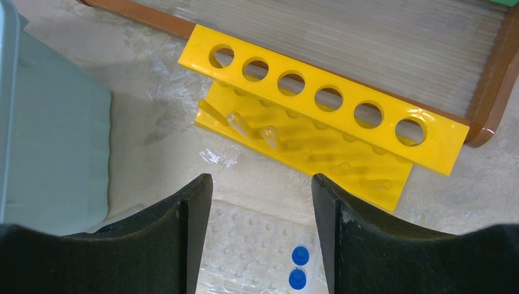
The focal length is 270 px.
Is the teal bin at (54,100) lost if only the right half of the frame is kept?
Yes.
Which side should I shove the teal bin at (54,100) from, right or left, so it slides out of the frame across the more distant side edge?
Left.
